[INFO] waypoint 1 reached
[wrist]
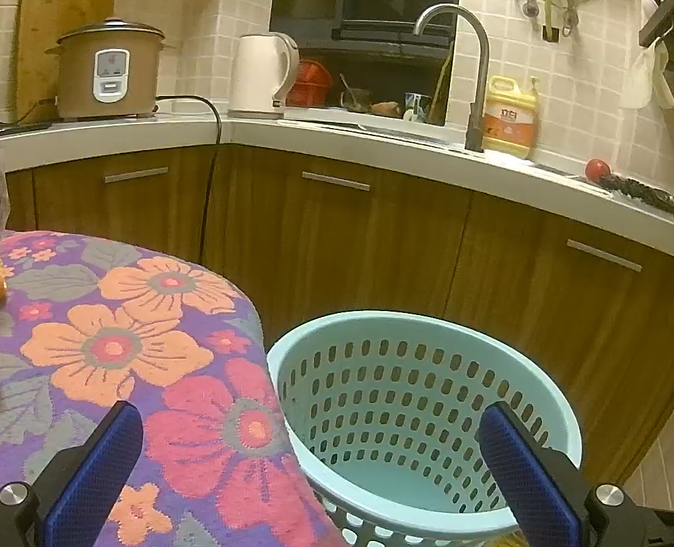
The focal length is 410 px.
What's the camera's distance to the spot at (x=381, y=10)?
~120.2 centimetres.
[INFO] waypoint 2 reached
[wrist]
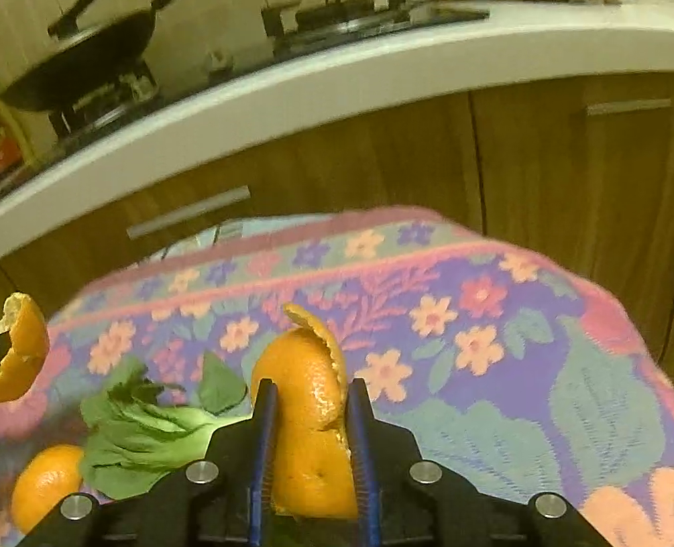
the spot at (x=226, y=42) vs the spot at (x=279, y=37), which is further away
The spot at (x=226, y=42).
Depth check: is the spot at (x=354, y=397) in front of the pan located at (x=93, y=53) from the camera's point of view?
Yes.
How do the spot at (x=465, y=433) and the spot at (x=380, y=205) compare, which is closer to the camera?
The spot at (x=465, y=433).
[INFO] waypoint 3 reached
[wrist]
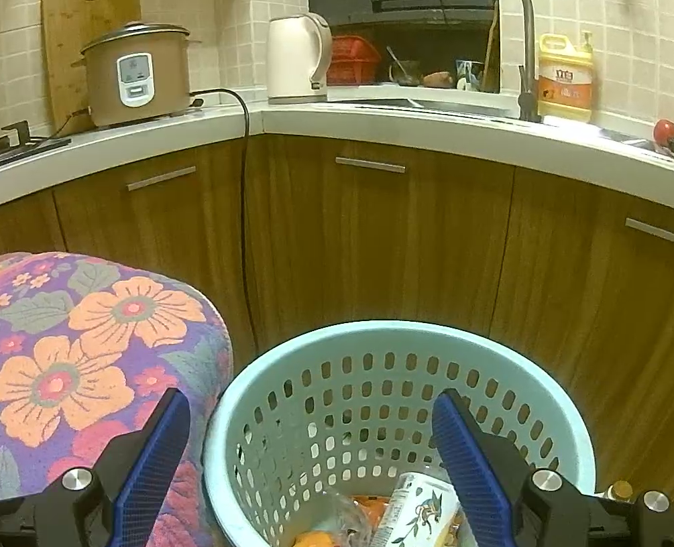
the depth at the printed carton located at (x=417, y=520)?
~31.1 centimetres.
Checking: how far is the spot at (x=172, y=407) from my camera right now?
~9.9 centimetres.
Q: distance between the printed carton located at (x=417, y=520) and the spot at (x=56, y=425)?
~29.4 centimetres.
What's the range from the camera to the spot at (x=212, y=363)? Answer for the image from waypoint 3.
~27.0 centimetres.
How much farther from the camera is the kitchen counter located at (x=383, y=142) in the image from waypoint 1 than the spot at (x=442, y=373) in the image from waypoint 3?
31.9 centimetres.
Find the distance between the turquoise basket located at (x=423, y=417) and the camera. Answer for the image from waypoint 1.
~44.8 centimetres.
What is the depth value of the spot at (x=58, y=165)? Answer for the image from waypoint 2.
~40.6 centimetres.
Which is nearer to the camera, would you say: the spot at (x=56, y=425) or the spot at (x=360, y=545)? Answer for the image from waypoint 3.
The spot at (x=56, y=425).
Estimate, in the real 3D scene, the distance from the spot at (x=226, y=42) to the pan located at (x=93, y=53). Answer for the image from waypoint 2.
~37.5 centimetres.
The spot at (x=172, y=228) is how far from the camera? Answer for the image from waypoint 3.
~72.6 centimetres.
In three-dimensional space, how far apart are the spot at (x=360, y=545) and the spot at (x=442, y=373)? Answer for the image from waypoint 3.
~18.1 centimetres.
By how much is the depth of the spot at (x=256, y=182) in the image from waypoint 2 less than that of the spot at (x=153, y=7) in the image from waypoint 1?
68.1 centimetres.
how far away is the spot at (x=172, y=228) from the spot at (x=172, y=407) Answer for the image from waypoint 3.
~69.0 centimetres.
